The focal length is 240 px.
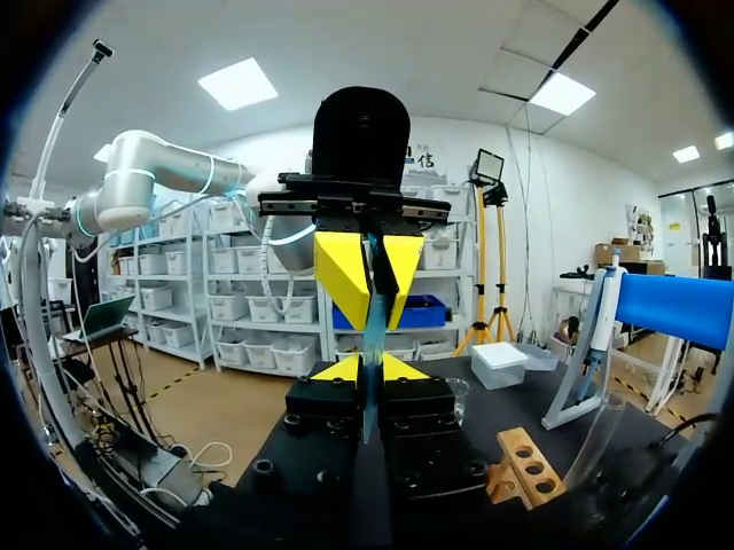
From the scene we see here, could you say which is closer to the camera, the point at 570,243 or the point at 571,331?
the point at 571,331

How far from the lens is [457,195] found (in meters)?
1.743

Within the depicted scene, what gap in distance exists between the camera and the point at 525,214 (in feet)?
7.268

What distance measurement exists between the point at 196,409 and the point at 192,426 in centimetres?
23.0

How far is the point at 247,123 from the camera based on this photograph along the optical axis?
209.7 centimetres

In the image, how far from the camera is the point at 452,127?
2.243 meters

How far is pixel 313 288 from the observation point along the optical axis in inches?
87.22

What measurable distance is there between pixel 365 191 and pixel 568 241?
315.1 centimetres

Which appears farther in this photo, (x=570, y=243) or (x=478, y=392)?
(x=570, y=243)

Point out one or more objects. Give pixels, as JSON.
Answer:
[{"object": "pipette", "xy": [602, 313]}, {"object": "thin clear test tube", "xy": [368, 340]}]

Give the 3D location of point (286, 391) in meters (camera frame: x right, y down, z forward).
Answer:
(-0.697, 1.003, 1.701)

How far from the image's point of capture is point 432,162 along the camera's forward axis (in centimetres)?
226.6

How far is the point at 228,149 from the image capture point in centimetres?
236.0

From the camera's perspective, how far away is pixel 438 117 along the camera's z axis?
7.362ft

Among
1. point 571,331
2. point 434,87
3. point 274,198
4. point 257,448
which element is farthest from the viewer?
point 434,87

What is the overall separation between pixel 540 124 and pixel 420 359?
9.715 ft

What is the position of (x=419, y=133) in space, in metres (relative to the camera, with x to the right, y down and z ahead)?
(0.504, -1.435, 2.263)

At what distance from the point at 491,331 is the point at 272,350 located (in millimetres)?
2041
